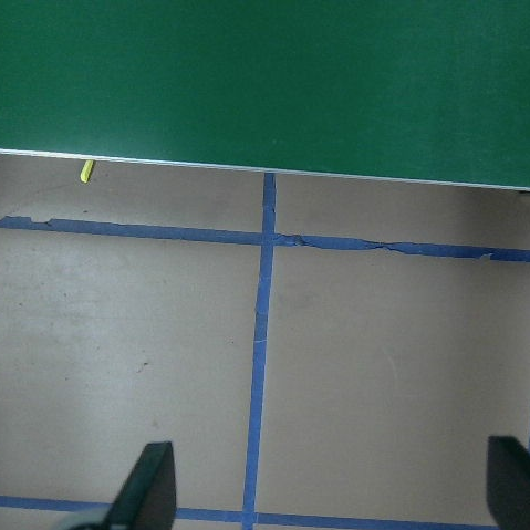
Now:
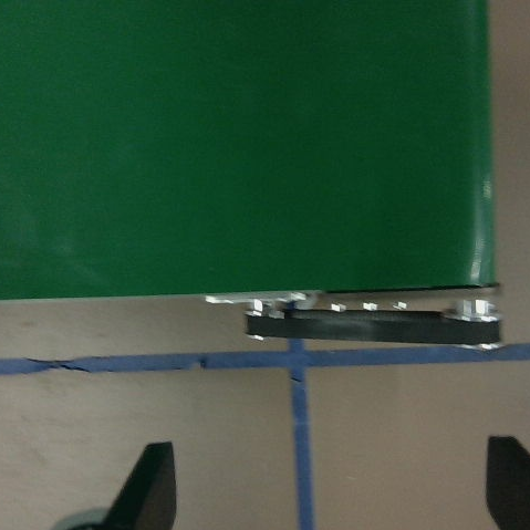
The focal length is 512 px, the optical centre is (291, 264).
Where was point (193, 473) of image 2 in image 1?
[468, 336]
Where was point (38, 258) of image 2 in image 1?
[457, 152]
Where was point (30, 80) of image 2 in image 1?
[468, 29]
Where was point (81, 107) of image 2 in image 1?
[499, 52]
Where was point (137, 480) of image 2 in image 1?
on the gripper
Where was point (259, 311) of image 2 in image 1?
out of view
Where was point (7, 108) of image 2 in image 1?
[449, 46]
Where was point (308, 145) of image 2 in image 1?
out of view
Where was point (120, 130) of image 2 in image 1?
[523, 71]
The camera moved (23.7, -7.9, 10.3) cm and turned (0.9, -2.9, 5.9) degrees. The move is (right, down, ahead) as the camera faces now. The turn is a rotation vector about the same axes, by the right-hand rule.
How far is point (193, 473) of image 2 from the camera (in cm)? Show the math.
Match in image 1: (468, 336)
Lens distortion: small
Corrected for the turn = (468, 336) rotated by (-0.9, 2.9, -5.9) degrees = (505, 325)
Shift in x = 505 - 193 = 312 px
Pixels from centre = 505 - 291 = 214 px
Depth = (focal length · move right - pixels from centre · move ahead) / shift = (512 · 23.7 - 214 · 10.3) / 312 = (12134.4 - 2204.2) / 312 = 9930.2 / 312 = 31.8 cm
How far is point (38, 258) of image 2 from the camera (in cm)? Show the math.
Match in image 1: (457, 152)
Lens distortion: small
Corrected for the turn = (457, 152) rotated by (-0.9, 2.9, -5.9) degrees = (473, 141)
Shift in x = 473 - 38 = 435 px
Pixels from centre = 473 - 291 = 182 px
Depth = (focal length · move right - pixels from centre · move ahead) / shift = (512 · 23.7 - 182 · 10.3) / 435 = (12134.4 - 1874.6) / 435 = 10259.8 / 435 = 23.6 cm
